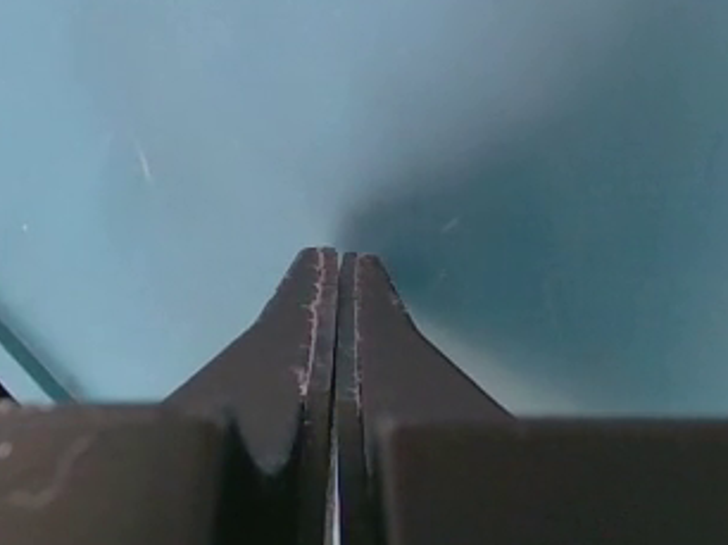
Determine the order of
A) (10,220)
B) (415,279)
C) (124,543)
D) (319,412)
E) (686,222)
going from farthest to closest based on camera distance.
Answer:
(10,220) → (415,279) → (686,222) → (319,412) → (124,543)

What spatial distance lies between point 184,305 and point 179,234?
0.046 ft

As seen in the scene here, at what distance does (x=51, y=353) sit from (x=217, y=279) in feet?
0.173

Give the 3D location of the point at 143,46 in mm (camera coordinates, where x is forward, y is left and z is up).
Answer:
(170, 41, 42)

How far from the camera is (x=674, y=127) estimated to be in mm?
126

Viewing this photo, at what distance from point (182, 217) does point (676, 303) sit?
0.091 metres

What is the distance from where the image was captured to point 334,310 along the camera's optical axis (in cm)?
11.5

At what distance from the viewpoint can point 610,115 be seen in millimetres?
130

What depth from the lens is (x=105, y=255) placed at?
189 mm

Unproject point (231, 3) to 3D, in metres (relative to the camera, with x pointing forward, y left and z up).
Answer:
(0.158, 0.023, 0.047)

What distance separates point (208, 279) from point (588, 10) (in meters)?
0.087

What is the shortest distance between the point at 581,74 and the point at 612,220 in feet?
0.070

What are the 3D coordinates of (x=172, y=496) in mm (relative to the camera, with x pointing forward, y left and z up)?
(37, 7, -9)

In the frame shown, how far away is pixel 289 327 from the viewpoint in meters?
0.107

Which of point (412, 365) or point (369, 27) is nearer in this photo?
point (412, 365)

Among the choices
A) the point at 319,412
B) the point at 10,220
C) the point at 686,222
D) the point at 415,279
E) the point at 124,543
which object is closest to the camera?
the point at 124,543

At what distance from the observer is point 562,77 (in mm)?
132

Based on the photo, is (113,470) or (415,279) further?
(415,279)

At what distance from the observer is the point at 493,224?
144 mm

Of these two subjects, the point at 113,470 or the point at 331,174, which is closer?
the point at 113,470

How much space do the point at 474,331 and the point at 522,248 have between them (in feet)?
0.054

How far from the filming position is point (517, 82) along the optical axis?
13.6 cm

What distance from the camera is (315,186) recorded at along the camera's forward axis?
0.159 meters
